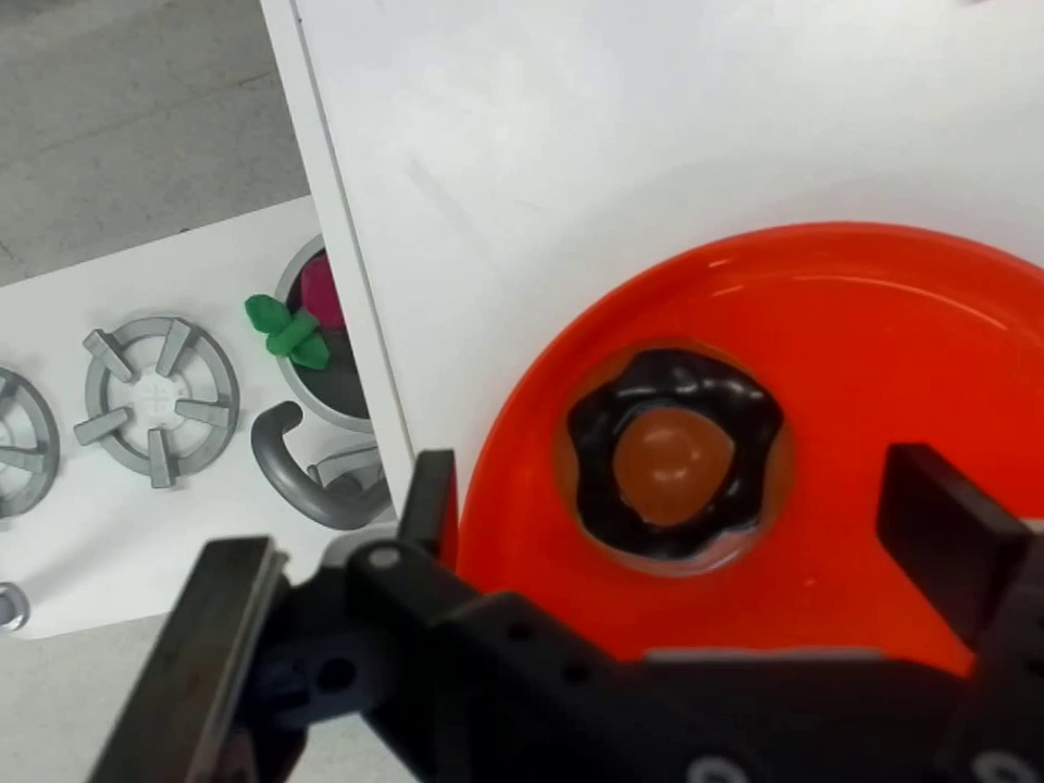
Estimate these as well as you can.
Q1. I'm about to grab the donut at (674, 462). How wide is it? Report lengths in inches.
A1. 2.4 inches

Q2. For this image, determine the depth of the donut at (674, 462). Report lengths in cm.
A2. 20.3 centimetres

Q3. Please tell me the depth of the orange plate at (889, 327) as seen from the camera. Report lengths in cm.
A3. 20.3 centimetres

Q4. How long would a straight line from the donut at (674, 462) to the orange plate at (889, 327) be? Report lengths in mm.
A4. 64 millimetres

